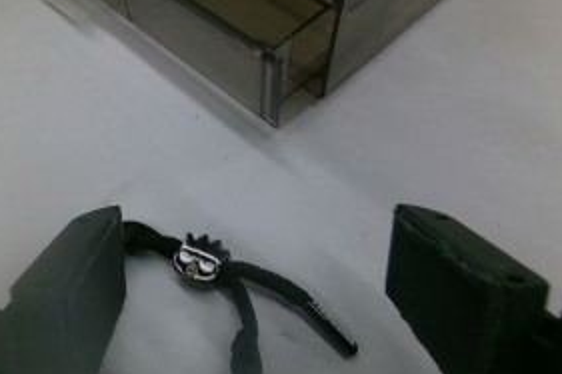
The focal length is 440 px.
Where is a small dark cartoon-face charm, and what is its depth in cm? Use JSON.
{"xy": [201, 257], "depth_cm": 12.3}
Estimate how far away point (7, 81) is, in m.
0.17
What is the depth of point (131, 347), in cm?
12.0
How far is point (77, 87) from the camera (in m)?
0.17
